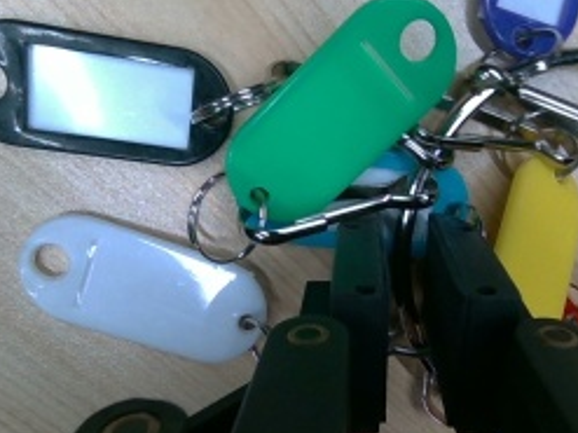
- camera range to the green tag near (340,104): 90 mm
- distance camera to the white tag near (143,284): 107 mm
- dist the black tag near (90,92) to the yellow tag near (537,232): 91 mm
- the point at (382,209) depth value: 87 mm
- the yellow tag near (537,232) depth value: 101 mm
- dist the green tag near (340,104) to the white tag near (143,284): 53 mm
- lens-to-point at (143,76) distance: 98 mm
